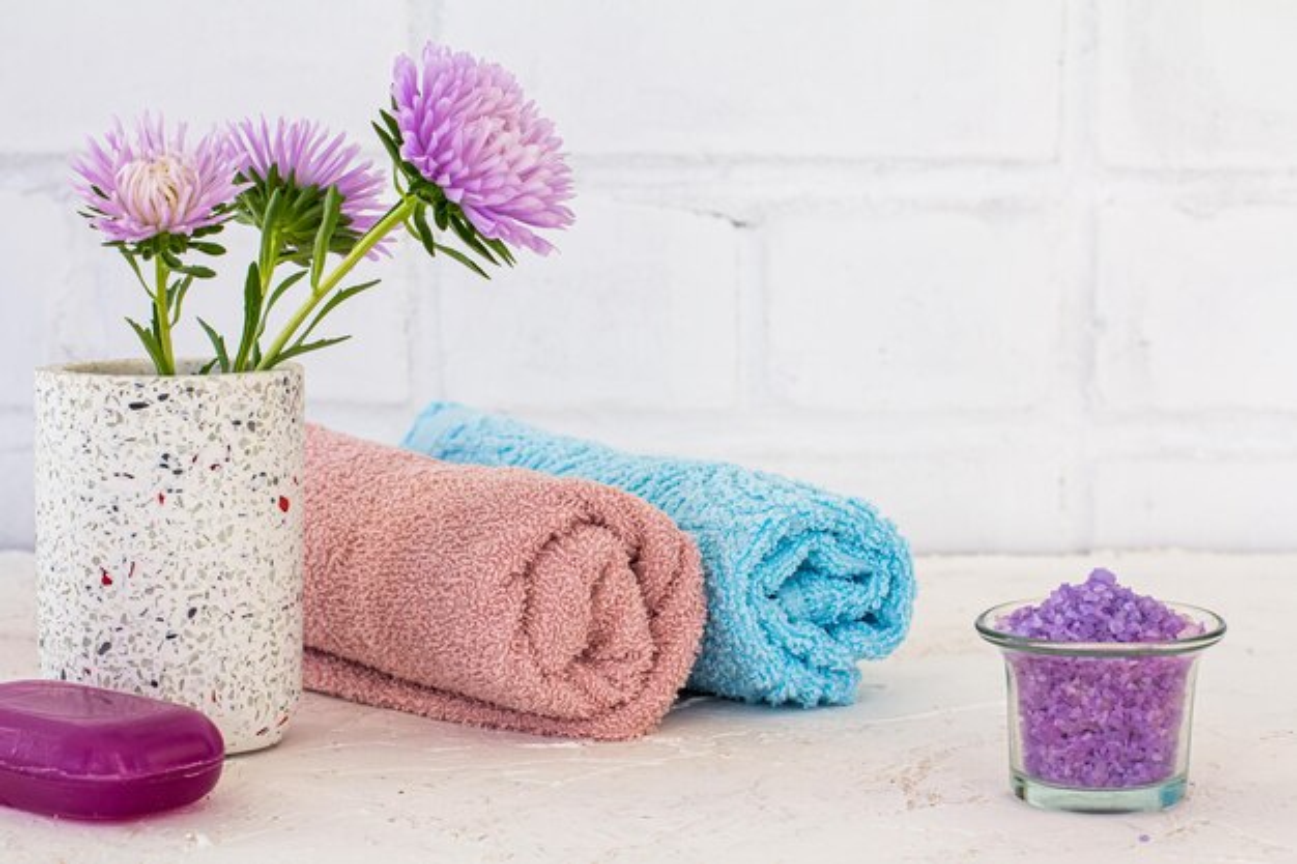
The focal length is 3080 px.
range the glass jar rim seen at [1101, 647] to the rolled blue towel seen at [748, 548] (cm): 14.8
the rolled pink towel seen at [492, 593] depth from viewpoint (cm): 93.8
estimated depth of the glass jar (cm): 86.8
